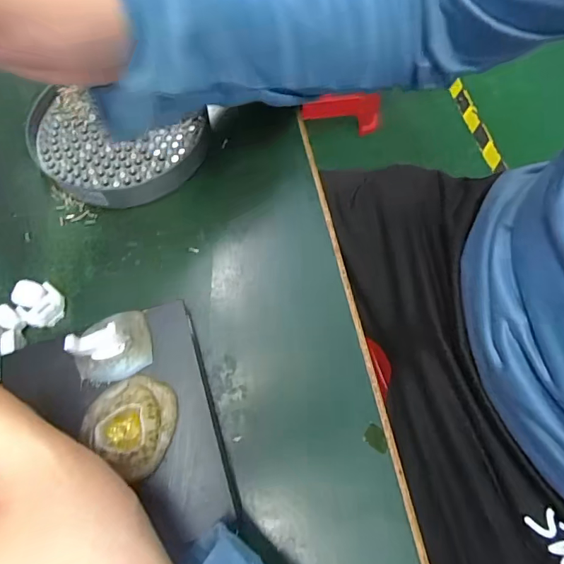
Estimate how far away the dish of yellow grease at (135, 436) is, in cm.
19.2
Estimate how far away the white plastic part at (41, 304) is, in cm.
24.1
